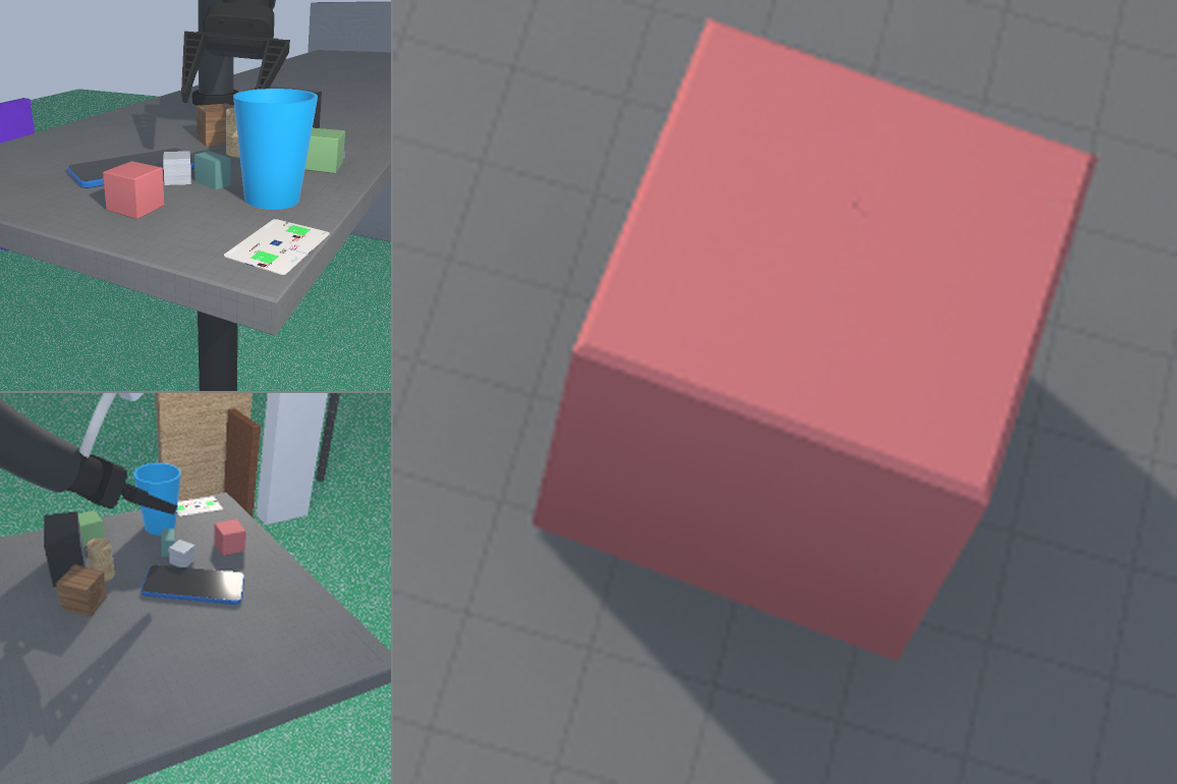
Question: Estimate the camera's range to the spot at 769,533.
A) 0.266 meters B) 0.130 meters
Answer: A) 0.266 meters

Question: Which is nearest the camera out of the spot at 972,182 and the spot at 1075,60?
A) the spot at 972,182 B) the spot at 1075,60
Answer: A) the spot at 972,182

Question: Is the spot at 462,20 nearer than 0.47 meters to the camera or not?
A) No B) Yes
Answer: B) Yes

Question: I'd like the distance from the camera to the spot at 472,606.
A) 0.144 meters B) 0.276 meters
Answer: B) 0.276 meters

Question: What's the as-the-crow-flies distance from the spot at 462,20 to the spot at 972,182?
A) 0.074 meters B) 0.039 meters
Answer: A) 0.074 meters

